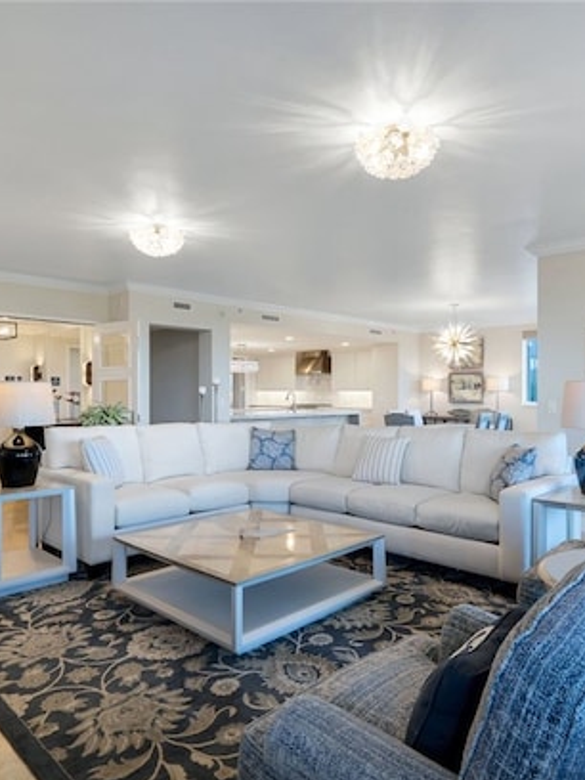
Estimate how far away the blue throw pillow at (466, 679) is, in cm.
96.0
